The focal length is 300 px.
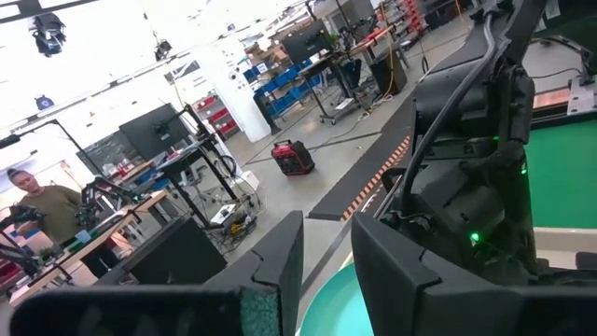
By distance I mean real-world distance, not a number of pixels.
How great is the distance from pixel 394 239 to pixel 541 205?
27.32 inches

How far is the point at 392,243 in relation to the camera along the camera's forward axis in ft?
0.259

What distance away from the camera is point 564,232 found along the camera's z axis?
463 millimetres

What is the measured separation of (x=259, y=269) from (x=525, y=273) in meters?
0.246

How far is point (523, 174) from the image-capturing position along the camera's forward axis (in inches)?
8.91

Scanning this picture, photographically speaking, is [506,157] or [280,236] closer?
[280,236]

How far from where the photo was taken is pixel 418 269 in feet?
0.214

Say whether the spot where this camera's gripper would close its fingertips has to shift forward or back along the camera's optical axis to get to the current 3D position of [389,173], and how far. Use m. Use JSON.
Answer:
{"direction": "forward", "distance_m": 0.765}

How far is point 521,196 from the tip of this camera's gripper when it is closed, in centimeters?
19.6

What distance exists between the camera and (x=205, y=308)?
3.5 cm

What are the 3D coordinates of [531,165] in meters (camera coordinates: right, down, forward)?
(0.565, -0.014, 0.735)

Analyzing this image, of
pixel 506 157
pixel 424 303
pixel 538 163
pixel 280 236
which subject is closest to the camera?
pixel 424 303

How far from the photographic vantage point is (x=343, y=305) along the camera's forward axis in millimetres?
516

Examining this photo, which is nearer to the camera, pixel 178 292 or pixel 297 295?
pixel 178 292

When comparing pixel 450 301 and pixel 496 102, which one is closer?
pixel 450 301

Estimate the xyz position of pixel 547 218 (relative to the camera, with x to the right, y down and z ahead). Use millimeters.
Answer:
(461, 89, 560)

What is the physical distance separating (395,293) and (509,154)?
0.205 metres

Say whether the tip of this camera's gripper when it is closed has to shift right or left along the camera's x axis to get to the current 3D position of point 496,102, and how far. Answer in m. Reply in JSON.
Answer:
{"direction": "right", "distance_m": 0.143}

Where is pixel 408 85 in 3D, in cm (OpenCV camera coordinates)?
(172.1, -139.1, 486.3)

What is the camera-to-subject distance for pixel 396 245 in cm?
7.8

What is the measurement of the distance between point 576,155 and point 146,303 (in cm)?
94.0

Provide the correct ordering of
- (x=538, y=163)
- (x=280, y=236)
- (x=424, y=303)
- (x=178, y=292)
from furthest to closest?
(x=538, y=163) > (x=280, y=236) > (x=424, y=303) > (x=178, y=292)

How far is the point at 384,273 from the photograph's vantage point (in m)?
0.075

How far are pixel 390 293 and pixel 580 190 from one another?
746 mm

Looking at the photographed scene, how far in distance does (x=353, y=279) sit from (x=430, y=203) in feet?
1.196

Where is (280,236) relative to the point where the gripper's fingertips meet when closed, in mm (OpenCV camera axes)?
(-16, -1, -26)

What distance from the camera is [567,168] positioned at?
2.192 feet
